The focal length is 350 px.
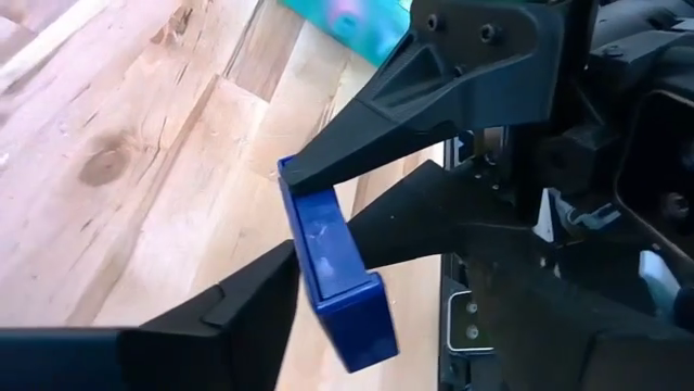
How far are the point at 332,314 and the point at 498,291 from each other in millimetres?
40

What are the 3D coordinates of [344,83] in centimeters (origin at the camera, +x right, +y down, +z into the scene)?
(-0.4, -10.9, 33.2)

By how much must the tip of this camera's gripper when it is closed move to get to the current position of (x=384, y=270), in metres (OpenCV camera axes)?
(0.017, 0.036, 0.159)

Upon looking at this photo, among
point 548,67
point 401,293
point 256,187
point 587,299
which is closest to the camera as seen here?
point 587,299

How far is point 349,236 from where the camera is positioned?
0.296 feet

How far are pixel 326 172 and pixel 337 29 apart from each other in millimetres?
286

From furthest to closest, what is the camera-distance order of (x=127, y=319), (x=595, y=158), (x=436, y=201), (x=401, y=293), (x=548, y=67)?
(x=401, y=293) > (x=127, y=319) > (x=436, y=201) > (x=595, y=158) > (x=548, y=67)

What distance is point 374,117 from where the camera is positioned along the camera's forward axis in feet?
0.349

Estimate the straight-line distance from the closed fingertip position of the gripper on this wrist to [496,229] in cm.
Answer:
4.7

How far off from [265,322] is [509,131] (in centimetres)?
10.4

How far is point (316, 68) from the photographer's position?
0.318m

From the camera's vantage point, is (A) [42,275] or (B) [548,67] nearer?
(B) [548,67]

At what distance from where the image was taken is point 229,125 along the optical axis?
0.801ft

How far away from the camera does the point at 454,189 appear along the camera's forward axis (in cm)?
14.4

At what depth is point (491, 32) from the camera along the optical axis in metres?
0.095

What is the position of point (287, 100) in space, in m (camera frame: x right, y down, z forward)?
(-0.049, -0.079, 0.284)

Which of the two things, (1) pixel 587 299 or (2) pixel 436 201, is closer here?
(1) pixel 587 299

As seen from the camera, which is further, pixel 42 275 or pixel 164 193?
pixel 164 193

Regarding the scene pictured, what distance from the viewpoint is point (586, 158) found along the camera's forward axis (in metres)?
0.114

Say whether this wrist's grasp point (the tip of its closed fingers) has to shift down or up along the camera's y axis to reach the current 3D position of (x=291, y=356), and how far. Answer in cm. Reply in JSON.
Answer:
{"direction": "down", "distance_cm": 7.3}

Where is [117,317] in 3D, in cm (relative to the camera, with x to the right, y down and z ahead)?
(-11.1, 5.7, 16.7)

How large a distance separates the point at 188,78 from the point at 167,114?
3.5 cm

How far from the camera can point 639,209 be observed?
0.114 meters

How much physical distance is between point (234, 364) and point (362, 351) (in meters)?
0.038

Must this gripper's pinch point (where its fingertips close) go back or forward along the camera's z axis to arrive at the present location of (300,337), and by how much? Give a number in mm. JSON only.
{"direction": "forward", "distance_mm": 103}

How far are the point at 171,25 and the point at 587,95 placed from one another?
10.39 inches

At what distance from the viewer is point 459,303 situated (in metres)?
0.265
